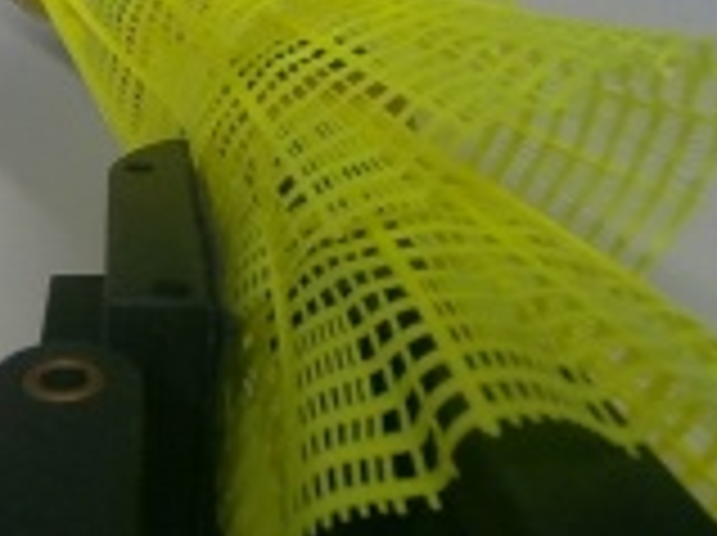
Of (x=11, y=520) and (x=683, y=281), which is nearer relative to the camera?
(x=11, y=520)

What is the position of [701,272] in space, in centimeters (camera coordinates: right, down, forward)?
(4.8, 0.0, 15.5)

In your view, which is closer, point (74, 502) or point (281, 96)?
point (74, 502)

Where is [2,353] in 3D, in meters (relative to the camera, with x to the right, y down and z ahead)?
(-0.050, 0.012, 0.133)

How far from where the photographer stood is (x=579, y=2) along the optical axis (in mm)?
185

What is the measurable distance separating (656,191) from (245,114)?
0.067 meters

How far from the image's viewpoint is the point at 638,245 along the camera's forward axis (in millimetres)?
144

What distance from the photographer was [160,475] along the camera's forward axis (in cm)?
7.8

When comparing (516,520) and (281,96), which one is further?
(281,96)

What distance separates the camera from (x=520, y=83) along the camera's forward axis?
4.68 inches

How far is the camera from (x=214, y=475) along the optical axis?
8.1 centimetres

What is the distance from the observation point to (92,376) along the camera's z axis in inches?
2.74

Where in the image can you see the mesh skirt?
(417, 209)

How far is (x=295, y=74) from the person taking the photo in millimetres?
98

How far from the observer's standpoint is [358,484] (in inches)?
2.77

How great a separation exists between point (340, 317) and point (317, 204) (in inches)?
0.46

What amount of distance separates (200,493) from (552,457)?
28 millimetres

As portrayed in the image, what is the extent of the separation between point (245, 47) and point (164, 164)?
0.017m
